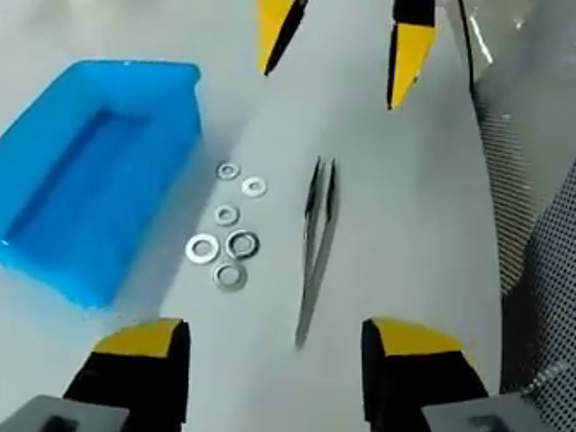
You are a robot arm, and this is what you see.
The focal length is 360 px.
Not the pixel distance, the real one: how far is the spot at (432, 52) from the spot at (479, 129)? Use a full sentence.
The actual distance between the spot at (432, 52) and the spot at (479, 129) is close to 12.2cm.

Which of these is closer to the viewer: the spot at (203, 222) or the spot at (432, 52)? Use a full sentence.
Measured from the camera, the closer of the spot at (203, 222) and the spot at (432, 52) is the spot at (203, 222).

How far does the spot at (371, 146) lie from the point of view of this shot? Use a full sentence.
Relative to the camera, the spot at (371, 146) sits at a depth of 24.9cm.

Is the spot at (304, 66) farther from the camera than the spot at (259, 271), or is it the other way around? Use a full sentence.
Depth comparison of the spot at (304, 66) and the spot at (259, 271): the farther is the spot at (304, 66).

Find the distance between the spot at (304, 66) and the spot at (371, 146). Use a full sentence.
The vector from the spot at (304, 66) to the spot at (371, 146) has a length of 11.6cm.

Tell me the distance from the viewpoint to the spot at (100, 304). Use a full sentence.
Measured from the camera, the spot at (100, 304) is 17.2cm away.

